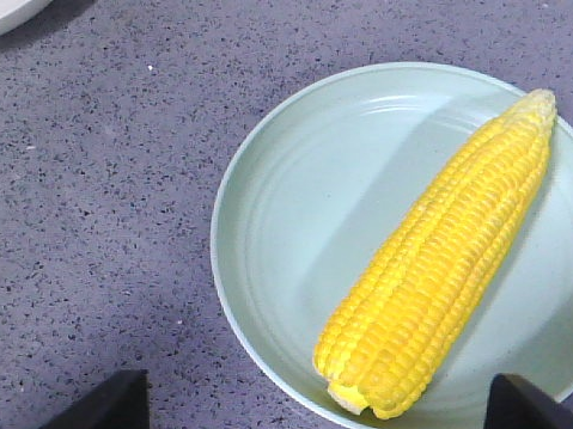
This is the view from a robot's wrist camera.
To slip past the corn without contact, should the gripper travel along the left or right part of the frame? left
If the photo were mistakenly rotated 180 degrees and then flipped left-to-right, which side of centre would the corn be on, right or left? right
